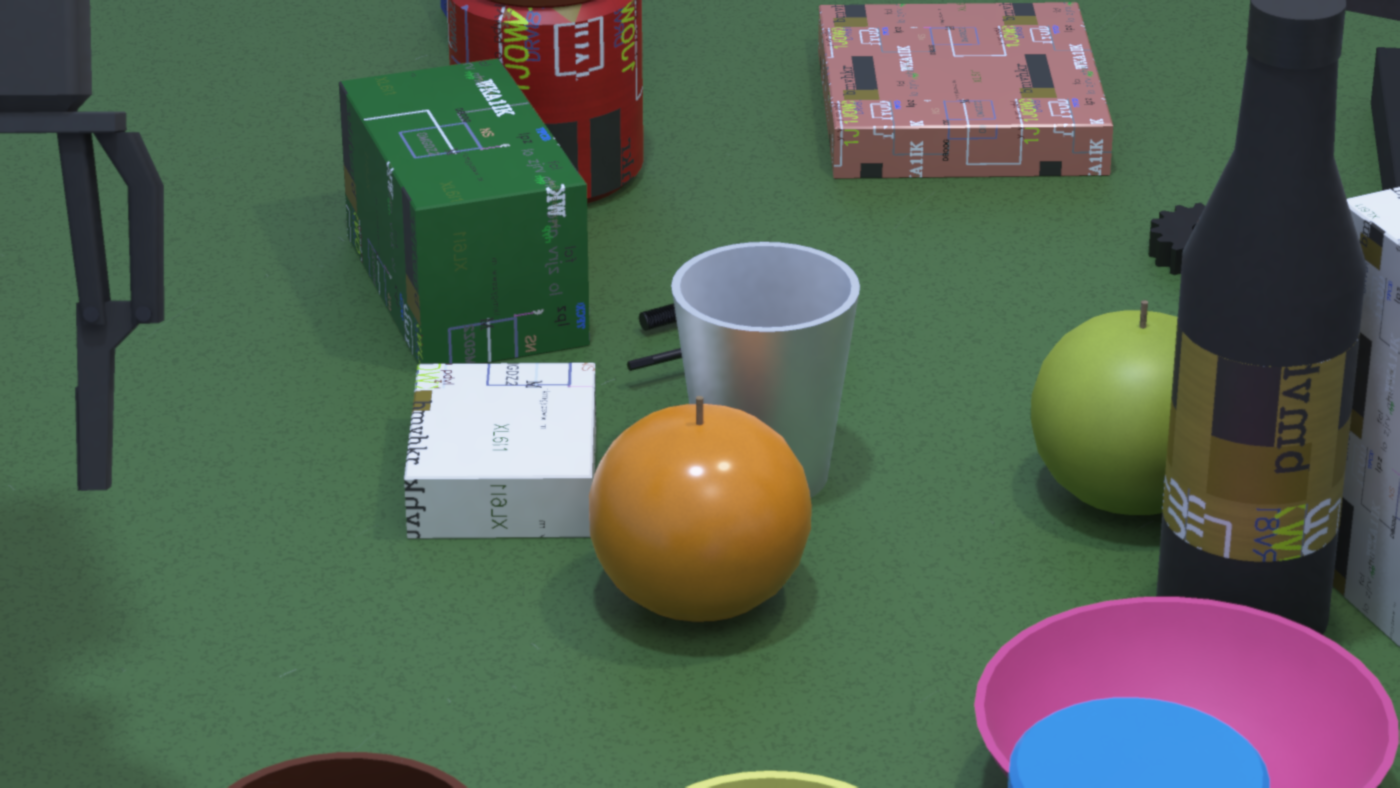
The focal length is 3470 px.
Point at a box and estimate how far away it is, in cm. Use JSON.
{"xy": [501, 451], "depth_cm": 125.3}
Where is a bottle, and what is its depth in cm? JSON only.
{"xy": [1267, 340], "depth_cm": 112.2}
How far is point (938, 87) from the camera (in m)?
1.522
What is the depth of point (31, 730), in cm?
115.0
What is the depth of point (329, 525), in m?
1.259
